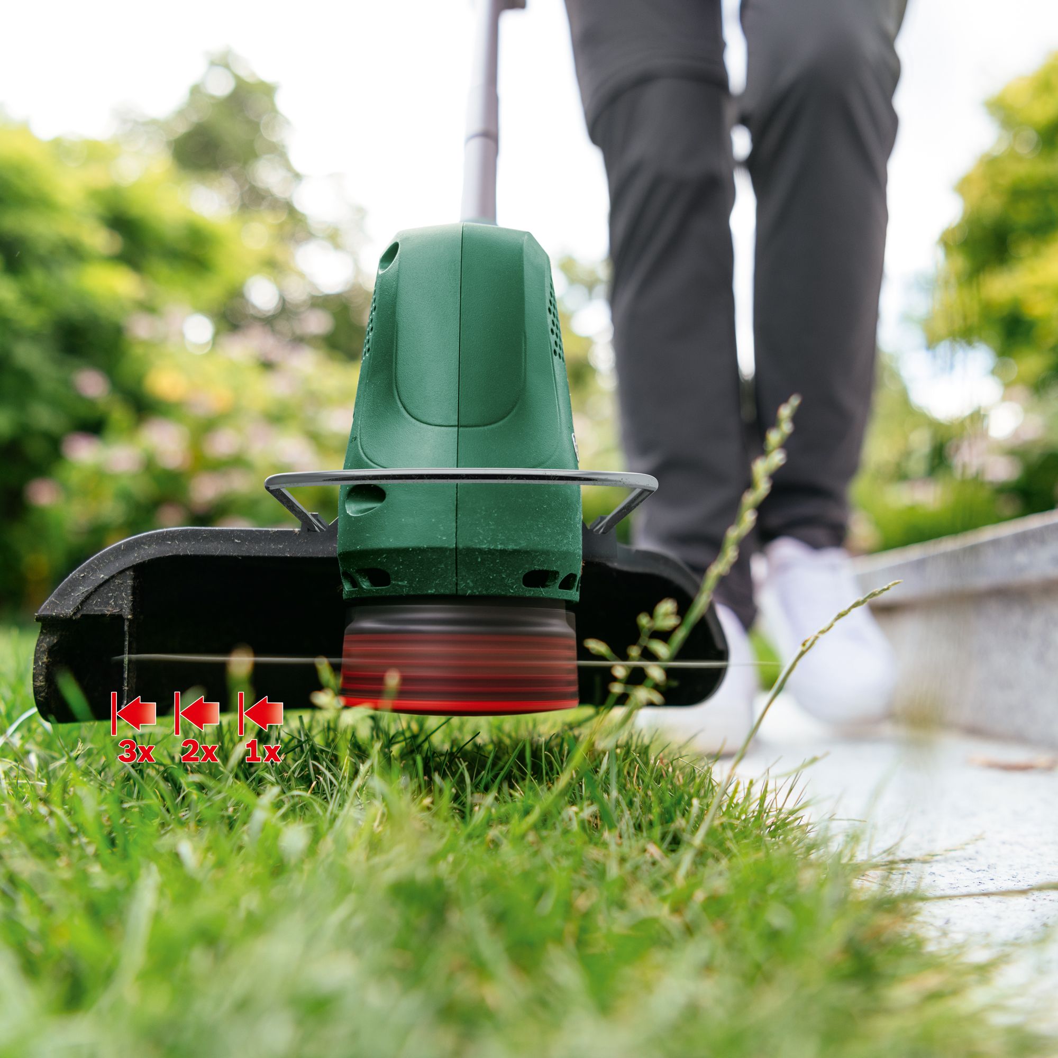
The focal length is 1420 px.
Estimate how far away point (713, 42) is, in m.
0.776
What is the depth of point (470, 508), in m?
0.538
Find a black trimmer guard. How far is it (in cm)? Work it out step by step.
Pixel: (292, 620)
Endpoints: (38, 620), (710, 609)
Size in pixels = √((710 - 38)² + (620 - 609)²) = 672 px
Physical size ≈ 28.9 cm
Depth = focal length × physical size / size in pixels = 1420 × 28.9 / 672 = 61.1 cm
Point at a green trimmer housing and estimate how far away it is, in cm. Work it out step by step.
Pixel: (456, 532)
Endpoints: (460, 710), (464, 223)
Size in pixels = √((464 - 460)² + (710 - 223)²) = 487 px
Physical size ≈ 18.9 cm
Depth = focal length × physical size / size in pixels = 1420 × 18.9 / 487 = 55.1 cm
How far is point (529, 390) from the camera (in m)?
0.558
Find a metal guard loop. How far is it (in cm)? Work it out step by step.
Pixel: (461, 476)
Endpoints: (264, 485), (655, 485)
Size in pixels = 655 - 264 = 391 px
Physical size ≈ 14.9 cm
Depth = focal length × physical size / size in pixels = 1420 × 14.9 / 391 = 54.1 cm
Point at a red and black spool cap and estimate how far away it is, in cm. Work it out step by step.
Pixel: (461, 656)
Endpoints: (343, 656), (575, 656)
Size in pixels = 575 - 343 = 232 px
Physical size ≈ 8.8 cm
Depth = focal length × physical size / size in pixels = 1420 × 8.8 / 232 = 53.9 cm
